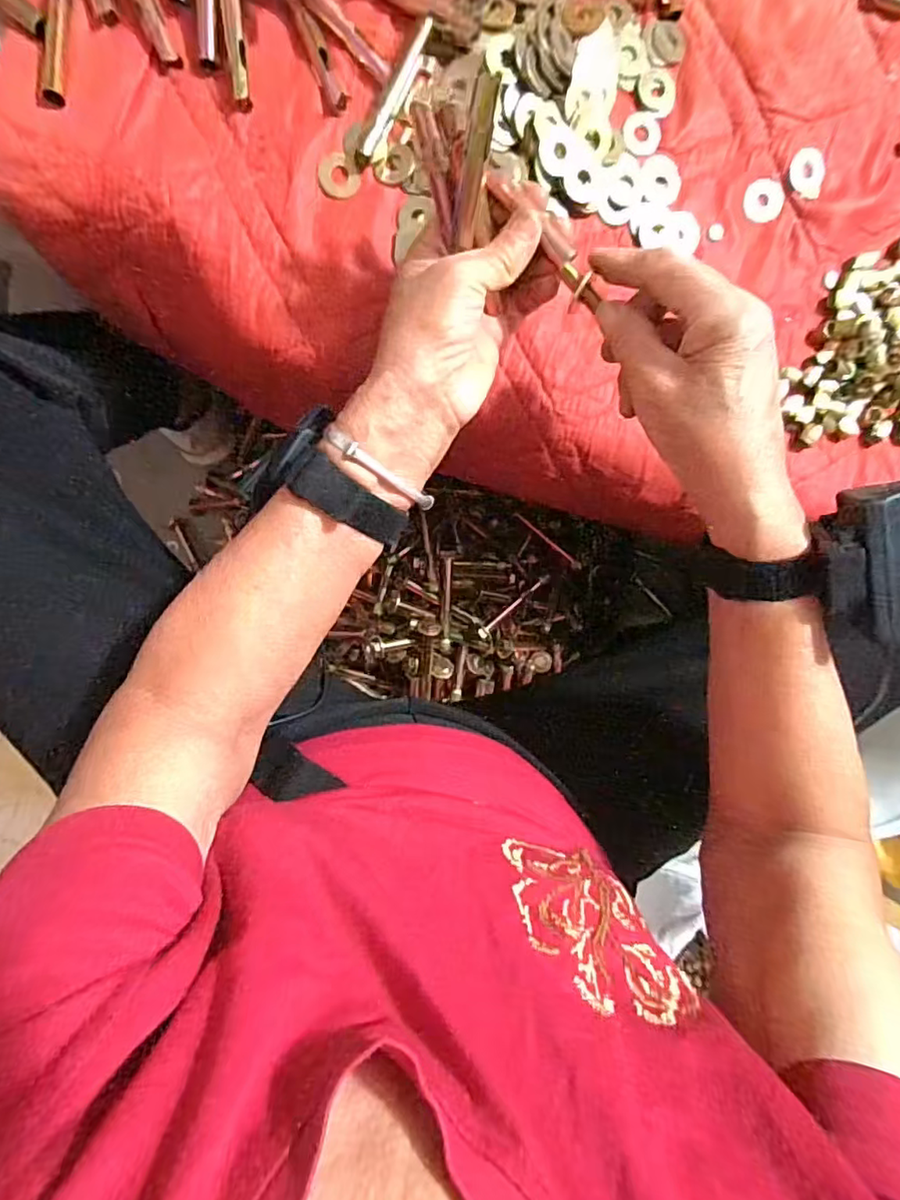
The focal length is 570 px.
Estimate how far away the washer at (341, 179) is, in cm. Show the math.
Endpoints: (339, 151), (339, 200)
Actual span ≈ 2.9 cm
Span in the image = 200 - 151 = 49 px
Depth = focal length · actual span / span in the image = 570 · 2.9 / 49 = 33.7 cm
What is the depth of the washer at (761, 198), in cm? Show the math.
Endpoints: (763, 178), (763, 223)
Actual span ≈ 3.0 cm
Span in the image = 223 - 178 = 45 px
Depth = focal length · actual span / span in the image = 570 · 3.0 / 45 = 38.0 cm
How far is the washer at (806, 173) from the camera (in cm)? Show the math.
Endpoints: (806, 147), (806, 200)
Actual span ≈ 3.4 cm
Span in the image = 200 - 147 = 53 px
Depth = focal length · actual span / span in the image = 570 · 3.4 / 53 = 36.6 cm
